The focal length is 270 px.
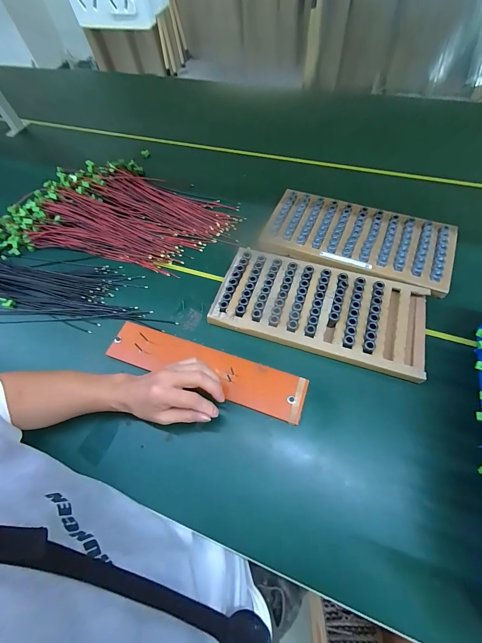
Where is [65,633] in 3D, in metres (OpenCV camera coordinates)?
(-0.105, 0.187, 0.163)

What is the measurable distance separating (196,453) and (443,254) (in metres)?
0.572

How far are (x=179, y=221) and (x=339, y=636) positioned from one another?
122.2cm

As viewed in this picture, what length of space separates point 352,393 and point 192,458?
283mm

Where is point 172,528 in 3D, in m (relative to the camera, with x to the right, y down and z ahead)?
(-0.088, 0.265, 0.347)

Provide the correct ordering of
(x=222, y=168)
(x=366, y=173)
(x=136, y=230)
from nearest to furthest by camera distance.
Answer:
(x=136, y=230) → (x=366, y=173) → (x=222, y=168)

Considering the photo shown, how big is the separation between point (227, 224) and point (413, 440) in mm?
543

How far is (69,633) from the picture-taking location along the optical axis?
0.540ft

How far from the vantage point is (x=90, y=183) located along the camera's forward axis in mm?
677

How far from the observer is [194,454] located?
0.447 m

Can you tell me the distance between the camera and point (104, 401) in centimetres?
39.9

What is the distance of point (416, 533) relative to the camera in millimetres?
345

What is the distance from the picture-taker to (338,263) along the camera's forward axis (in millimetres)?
522

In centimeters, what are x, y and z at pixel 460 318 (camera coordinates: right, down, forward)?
(38.0, -0.5, 46.9)

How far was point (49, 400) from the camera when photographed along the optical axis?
39.8cm

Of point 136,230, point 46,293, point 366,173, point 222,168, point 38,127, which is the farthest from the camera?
point 38,127

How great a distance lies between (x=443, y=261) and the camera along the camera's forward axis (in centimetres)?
50.0

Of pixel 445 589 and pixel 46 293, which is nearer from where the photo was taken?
pixel 445 589

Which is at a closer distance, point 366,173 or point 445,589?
point 445,589

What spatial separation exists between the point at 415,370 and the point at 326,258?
0.253 m

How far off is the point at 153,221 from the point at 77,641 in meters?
0.659

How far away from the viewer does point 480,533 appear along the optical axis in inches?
13.13

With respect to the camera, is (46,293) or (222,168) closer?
(46,293)
